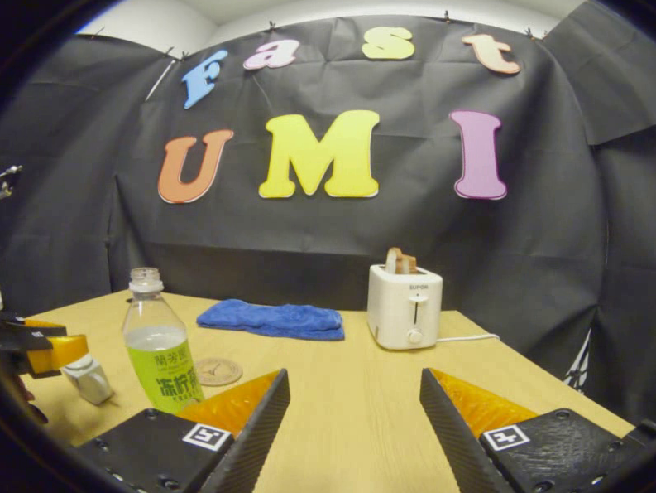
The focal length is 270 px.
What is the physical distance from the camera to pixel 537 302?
0.543 meters

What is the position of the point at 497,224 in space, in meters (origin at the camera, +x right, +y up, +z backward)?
(0.438, 0.071, -0.589)

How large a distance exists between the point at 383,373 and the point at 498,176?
0.607 m

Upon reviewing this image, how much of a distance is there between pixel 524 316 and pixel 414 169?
55.6 centimetres

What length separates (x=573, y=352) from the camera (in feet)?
1.610

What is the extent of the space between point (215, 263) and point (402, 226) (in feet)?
1.895

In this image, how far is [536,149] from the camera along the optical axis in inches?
21.35

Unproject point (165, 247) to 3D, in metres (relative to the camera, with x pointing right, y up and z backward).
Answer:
(-0.598, 0.003, -0.840)

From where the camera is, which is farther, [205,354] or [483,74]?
[483,74]

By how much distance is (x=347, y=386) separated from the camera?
337 millimetres

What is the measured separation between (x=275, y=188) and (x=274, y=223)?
0.392 ft

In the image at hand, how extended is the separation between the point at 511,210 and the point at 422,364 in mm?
507

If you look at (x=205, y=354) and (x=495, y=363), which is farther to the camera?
(x=205, y=354)

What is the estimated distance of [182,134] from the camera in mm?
886

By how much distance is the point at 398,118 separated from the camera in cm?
69.1

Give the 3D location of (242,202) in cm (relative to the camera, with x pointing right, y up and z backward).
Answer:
(-26.6, 15.4, -78.5)

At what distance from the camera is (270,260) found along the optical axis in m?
0.750

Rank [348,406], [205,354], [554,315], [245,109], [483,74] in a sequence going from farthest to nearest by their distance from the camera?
[245,109], [483,74], [554,315], [205,354], [348,406]

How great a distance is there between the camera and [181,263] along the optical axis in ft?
2.703

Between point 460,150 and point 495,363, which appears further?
point 460,150

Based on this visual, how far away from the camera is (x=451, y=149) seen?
0.621 meters

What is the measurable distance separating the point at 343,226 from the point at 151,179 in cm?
83.1

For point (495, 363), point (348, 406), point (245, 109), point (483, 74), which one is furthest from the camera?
point (245, 109)
